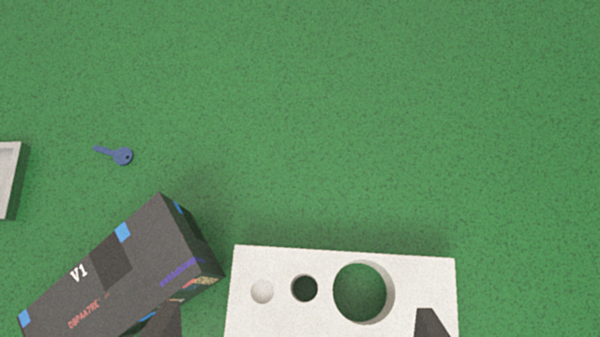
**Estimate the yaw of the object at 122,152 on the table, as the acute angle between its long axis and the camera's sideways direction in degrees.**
Around 9°.

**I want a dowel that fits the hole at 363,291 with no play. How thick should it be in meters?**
Around 0.05 metres.

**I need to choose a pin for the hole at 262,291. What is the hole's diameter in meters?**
Around 0.02 metres.

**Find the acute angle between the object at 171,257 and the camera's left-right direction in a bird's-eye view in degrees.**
Around 32°.

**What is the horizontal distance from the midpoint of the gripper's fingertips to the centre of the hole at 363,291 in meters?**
Around 0.05 metres.

